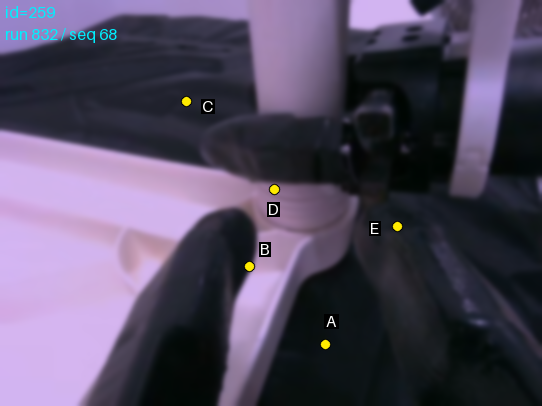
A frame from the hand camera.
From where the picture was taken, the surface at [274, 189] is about 16.5 cm away.
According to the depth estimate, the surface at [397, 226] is 7.6 cm from the camera.
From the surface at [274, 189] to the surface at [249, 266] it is 7.1 cm.
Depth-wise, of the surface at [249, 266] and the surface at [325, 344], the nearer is the surface at [249, 266].
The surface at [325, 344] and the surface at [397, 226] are 11.8 cm apart.
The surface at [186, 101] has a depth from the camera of 35.0 cm.
